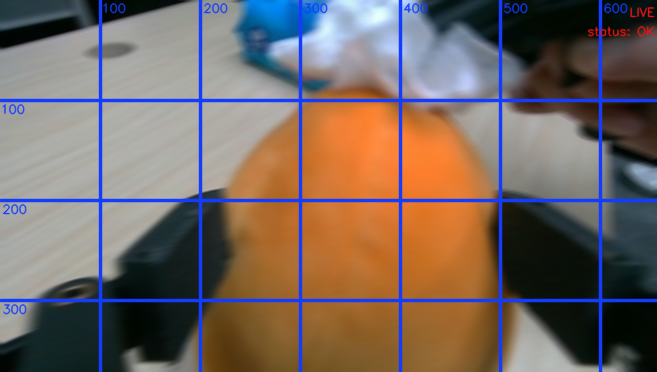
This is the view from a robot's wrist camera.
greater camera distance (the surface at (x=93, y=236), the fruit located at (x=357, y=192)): the surface at (x=93, y=236)
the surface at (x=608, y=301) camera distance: 6.4 centimetres
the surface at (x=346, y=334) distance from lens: 7.7 centimetres
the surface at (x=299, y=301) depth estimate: 8.0 centimetres
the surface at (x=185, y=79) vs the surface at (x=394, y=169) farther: the surface at (x=185, y=79)
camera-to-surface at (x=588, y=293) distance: 6.6 centimetres
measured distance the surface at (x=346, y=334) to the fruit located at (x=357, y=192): 3.9 centimetres
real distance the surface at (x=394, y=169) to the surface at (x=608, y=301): 5.1 centimetres
